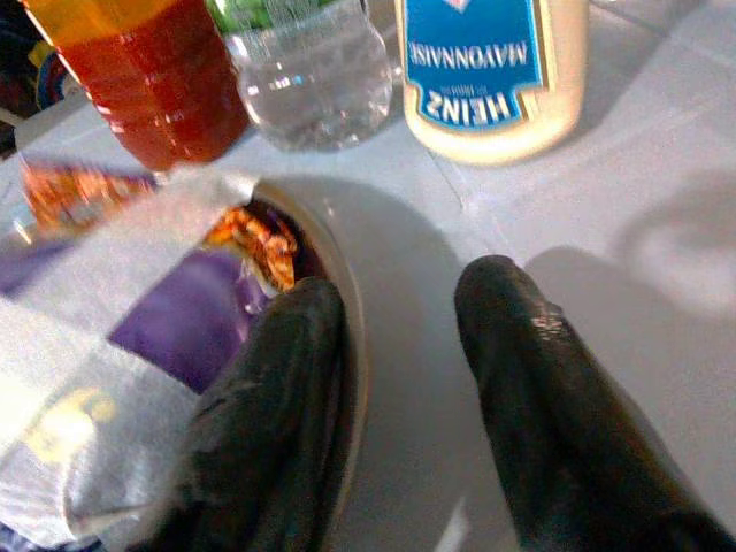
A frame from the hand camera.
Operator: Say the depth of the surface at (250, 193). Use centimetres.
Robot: About 13.5 cm from the camera.
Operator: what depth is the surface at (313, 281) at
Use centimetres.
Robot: The camera is 10.1 cm from the surface at (313, 281).
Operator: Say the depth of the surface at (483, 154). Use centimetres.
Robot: Somewhere near 14.6 cm.
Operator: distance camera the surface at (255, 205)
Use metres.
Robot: It's 0.133 m away.
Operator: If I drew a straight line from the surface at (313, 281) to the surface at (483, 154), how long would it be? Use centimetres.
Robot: 7.6 cm or so.
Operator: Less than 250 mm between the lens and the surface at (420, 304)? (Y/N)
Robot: Y
